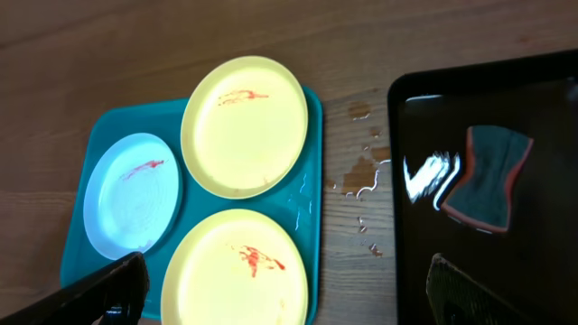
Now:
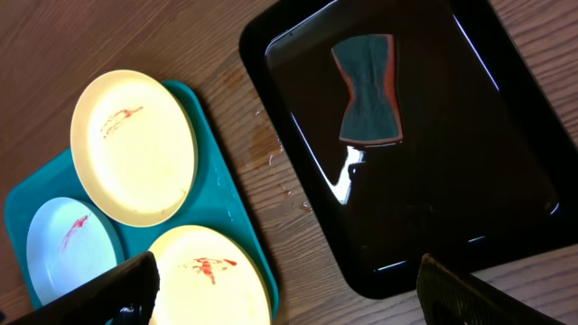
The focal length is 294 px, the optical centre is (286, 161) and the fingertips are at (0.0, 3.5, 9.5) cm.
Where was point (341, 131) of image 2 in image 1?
[448, 198]
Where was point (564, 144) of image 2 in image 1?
out of view
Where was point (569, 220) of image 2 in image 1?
out of view
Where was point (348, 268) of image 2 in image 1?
out of view
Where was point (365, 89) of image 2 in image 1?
[492, 174]
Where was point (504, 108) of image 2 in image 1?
out of view
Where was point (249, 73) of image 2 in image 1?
[389, 113]
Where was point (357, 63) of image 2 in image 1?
[492, 149]
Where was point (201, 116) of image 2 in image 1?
[318, 128]
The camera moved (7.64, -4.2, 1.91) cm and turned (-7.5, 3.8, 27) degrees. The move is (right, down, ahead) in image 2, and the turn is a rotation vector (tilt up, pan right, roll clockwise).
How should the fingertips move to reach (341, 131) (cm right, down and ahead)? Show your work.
Match in image 1: (448, 198)
Lens distortion: small
Without the rotation = (448, 198) rotated by (7.5, -3.8, -27) degrees = (416, 89)
Shift in x = 416 - 341 = 75 px
Pixels from centre = 416 - 286 = 130 px
Depth = (focal length · move right - pixels from centre · move ahead) / shift = (294 · 7.64 - 130 · 1.91) / 75 = (2246.16 - 248.3) / 75 = 1997.86 / 75 = 26.6 cm
Right of the camera = (x - centre x) · depth / focal length = (341 - 286) · 26.6 / 294 = 5.0 cm
Down from the camera = (y - centre y) · depth / focal length = (131 - 161) · 26.6 / 294 = -2.7 cm
From the fingertips = (right, down, depth) - fingertips = (5.0, -2.7, 26.6) - (0.0, 3.5, 9.5) = (5.0, -6.2, 17.1) cm
Is that point where the fingertips would close? no
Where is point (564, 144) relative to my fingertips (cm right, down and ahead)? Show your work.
Match in image 1: out of view, so can't triangulate
Depth by eye ≈ 21.3 cm
Right of the camera ≈ 20.4 cm
Down from the camera ≈ -1.2 cm
From the fingertips = (right, down, depth) - fingertips = (20.4, -1.2, 21.3) - (0.0, 3.5, 9.5) = (20.4, -4.7, 11.8) cm
Is that point where the fingertips would close? no
